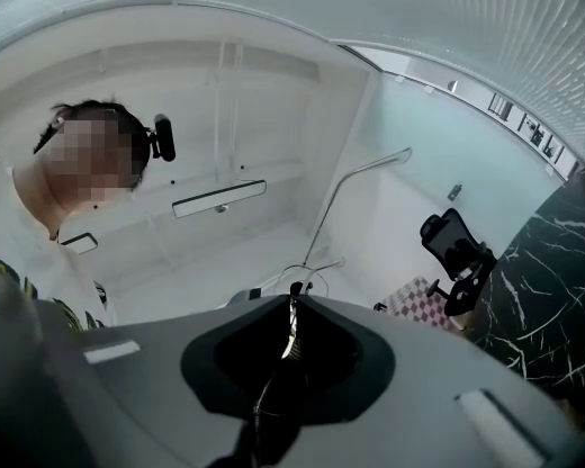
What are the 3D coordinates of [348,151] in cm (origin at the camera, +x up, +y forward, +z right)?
(130.1, 242.8, 89.2)

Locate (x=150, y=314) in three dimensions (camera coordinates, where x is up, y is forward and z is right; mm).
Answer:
(-1539, 2475, -2572)

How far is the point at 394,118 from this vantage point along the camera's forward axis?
1.63 m

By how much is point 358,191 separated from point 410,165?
3.040 feet

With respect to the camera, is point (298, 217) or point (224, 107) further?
point (298, 217)

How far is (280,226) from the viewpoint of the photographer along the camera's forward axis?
4148 millimetres

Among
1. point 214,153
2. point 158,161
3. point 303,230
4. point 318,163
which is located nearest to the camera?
point 158,161

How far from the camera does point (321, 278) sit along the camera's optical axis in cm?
352.2

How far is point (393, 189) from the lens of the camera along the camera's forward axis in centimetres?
205.8

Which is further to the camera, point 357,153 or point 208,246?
point 208,246

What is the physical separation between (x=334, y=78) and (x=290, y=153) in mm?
1626

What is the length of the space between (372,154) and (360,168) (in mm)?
298

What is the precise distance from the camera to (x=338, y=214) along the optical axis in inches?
123.02

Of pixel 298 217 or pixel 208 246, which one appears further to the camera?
pixel 298 217

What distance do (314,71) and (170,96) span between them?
2.31 meters

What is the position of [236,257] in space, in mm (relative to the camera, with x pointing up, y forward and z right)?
(-496, 3491, -1164)

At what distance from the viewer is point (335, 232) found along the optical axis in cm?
334.5

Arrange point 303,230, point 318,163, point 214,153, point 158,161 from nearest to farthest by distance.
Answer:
point 158,161 < point 214,153 < point 318,163 < point 303,230

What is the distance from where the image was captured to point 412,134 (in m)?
1.55

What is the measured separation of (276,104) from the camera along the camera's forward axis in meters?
2.28

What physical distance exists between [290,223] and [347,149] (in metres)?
2.32

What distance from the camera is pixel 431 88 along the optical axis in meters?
1.12

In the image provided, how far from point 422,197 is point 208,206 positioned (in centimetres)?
280.7
